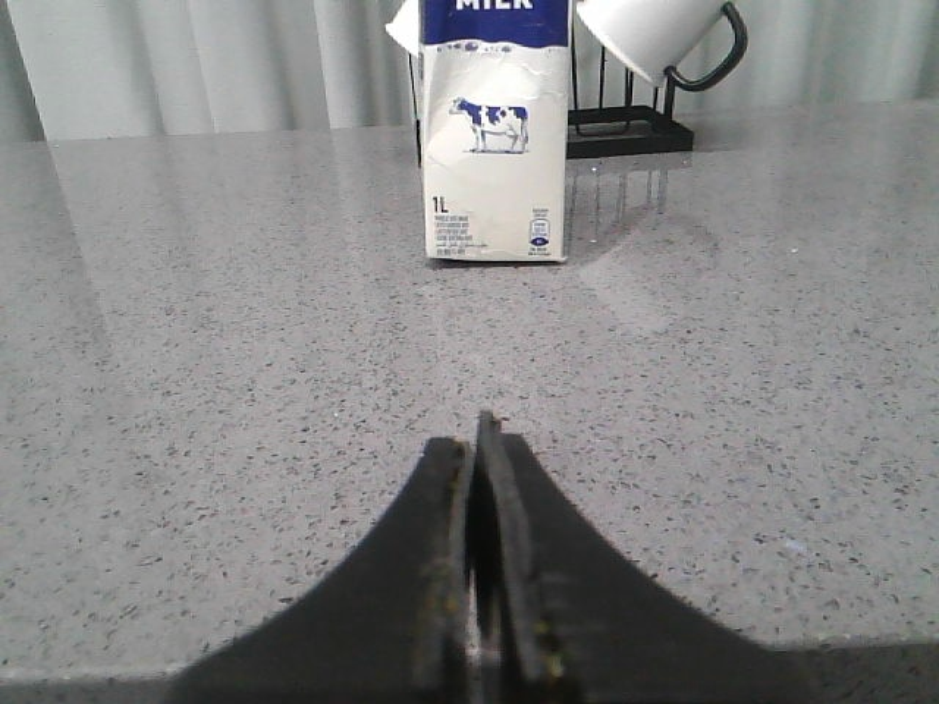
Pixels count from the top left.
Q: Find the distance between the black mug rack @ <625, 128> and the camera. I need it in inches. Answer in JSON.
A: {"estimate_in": 26.5}
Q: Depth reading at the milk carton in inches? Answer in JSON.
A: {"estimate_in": 13.6}
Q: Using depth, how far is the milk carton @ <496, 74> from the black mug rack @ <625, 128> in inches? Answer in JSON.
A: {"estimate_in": 14.1}
